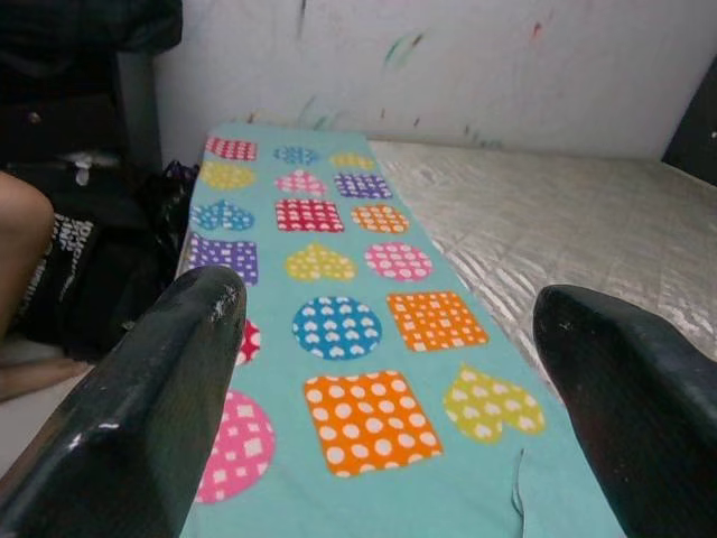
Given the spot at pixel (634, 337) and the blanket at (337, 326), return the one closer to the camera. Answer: The spot at pixel (634, 337)
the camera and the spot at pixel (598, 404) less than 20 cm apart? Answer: Yes
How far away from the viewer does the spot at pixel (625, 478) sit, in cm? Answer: 7.1 cm
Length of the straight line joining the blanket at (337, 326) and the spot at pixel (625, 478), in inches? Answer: 24.1 in
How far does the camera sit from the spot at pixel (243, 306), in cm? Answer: 10.2 cm
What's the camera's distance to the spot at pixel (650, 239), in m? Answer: 1.131 m
